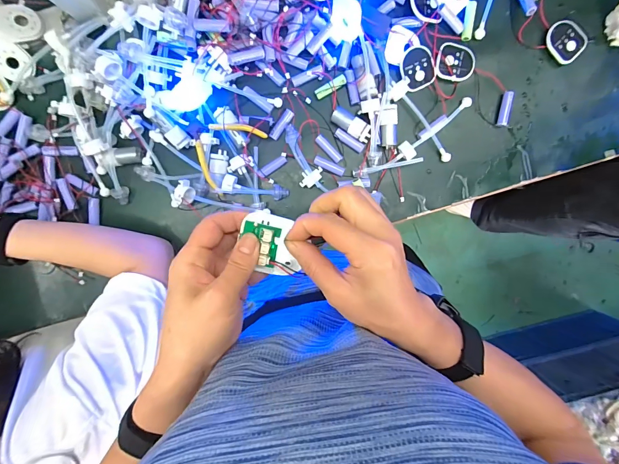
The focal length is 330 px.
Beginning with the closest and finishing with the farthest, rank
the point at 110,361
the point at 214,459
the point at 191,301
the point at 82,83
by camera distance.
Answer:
1. the point at 214,459
2. the point at 191,301
3. the point at 110,361
4. the point at 82,83

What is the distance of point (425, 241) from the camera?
136.8 centimetres

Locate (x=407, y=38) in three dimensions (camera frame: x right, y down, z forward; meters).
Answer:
(0.148, -0.285, 0.480)

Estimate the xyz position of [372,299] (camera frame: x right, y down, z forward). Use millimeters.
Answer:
(44, 46, 220)

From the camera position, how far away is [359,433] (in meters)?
0.15

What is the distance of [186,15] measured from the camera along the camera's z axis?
1.511 feet

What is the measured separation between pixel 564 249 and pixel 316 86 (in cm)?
137.9

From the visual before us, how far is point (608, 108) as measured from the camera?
1.690 feet

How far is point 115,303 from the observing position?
17.39 inches

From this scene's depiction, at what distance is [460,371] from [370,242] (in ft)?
0.47

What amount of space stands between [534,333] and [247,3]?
64.82 inches

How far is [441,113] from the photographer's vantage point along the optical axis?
19.99 inches

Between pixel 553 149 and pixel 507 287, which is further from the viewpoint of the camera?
pixel 507 287

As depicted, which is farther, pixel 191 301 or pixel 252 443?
pixel 191 301

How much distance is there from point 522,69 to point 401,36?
0.690ft

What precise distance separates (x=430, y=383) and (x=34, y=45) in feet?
2.27

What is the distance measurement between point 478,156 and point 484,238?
3.057 ft

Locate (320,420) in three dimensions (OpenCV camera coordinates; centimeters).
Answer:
(0.6, 9.2, 15.8)

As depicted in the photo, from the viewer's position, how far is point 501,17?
0.50 metres

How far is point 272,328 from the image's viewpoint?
0.878 ft

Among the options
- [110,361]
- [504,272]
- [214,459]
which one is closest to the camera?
[214,459]

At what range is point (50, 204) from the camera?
1.770 ft

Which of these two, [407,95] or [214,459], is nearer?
[214,459]
